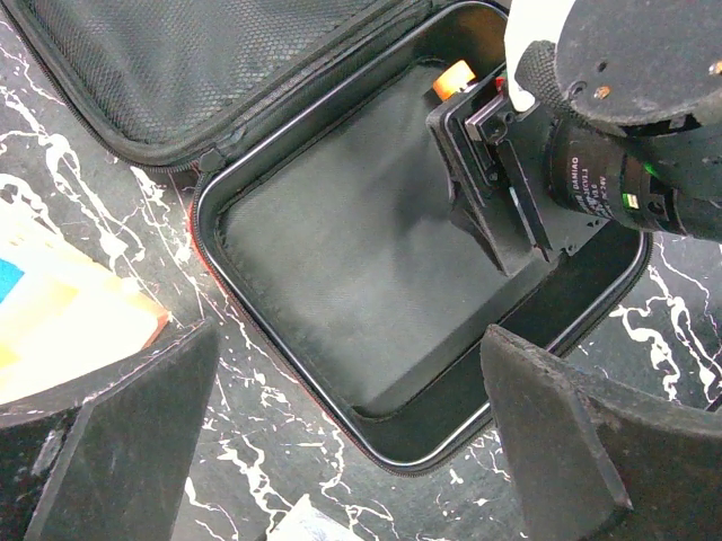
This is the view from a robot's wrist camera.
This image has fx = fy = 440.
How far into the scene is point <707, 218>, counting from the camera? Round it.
approximately 6 in
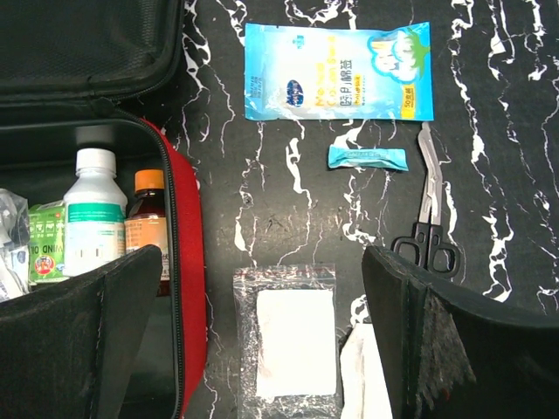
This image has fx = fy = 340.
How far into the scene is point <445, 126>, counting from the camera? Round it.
approximately 13 in
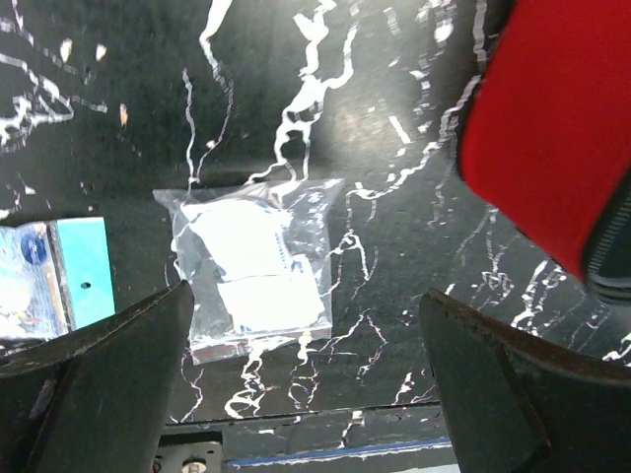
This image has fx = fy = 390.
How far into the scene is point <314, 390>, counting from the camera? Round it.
approximately 12 in
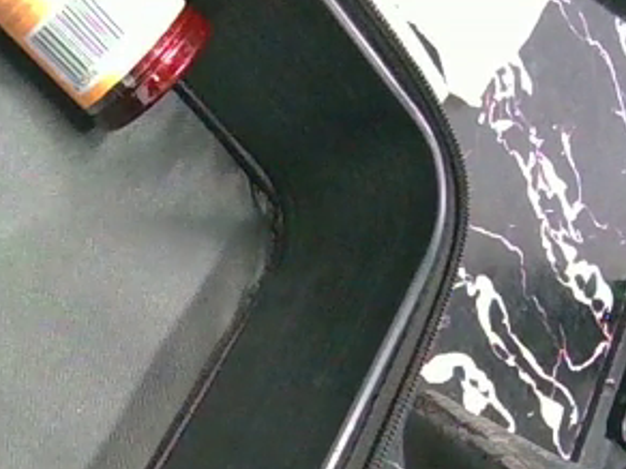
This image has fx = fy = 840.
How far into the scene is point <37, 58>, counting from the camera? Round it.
approximately 9 in
